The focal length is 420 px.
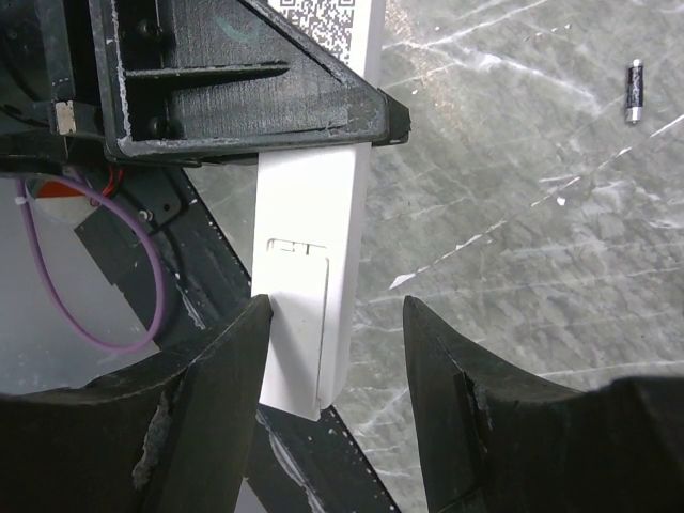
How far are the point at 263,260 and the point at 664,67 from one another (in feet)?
1.072

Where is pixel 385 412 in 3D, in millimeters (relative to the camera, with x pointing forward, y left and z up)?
(377, -32, -142)

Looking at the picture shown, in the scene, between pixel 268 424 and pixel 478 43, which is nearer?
pixel 478 43

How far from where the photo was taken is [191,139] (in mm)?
140

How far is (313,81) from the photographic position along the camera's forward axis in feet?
0.429

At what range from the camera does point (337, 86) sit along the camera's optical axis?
0.130 meters

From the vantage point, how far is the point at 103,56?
12.8 centimetres

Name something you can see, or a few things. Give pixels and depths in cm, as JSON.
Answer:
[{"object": "battery cover", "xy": [298, 311], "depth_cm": 15.2}]

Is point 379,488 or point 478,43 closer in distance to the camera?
point 478,43

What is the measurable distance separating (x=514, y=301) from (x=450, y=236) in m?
0.075

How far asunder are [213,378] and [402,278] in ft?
0.910

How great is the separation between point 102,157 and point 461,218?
0.311 metres

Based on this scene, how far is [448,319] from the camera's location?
355 millimetres

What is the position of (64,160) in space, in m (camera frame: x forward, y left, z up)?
(0.295, 0.202, 0.066)

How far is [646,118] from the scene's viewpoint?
0.307 metres

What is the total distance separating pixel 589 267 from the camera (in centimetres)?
32.9

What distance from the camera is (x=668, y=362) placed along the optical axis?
0.329 metres
